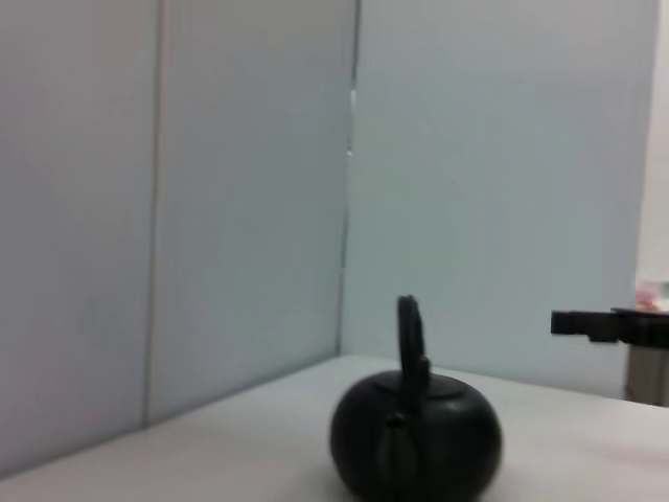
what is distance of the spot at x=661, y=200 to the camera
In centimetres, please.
It's 202.0 cm away.
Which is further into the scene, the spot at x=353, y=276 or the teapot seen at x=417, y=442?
The spot at x=353, y=276 is farther.
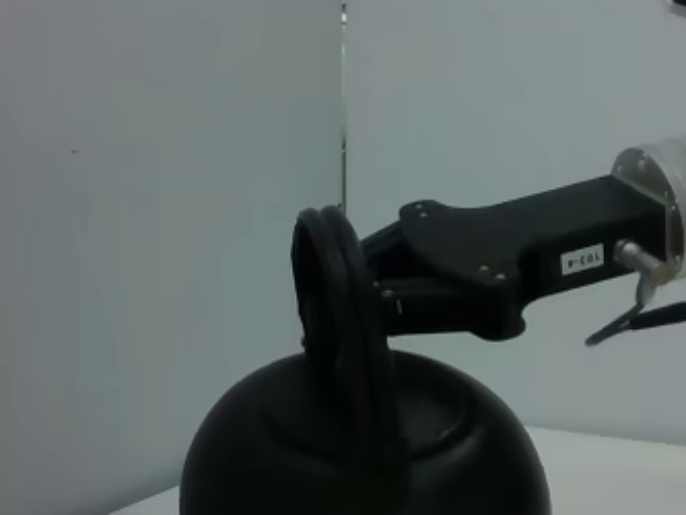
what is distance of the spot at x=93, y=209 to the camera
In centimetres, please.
It's 68.8 cm away.
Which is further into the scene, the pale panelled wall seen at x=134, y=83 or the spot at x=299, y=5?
The spot at x=299, y=5 is farther.
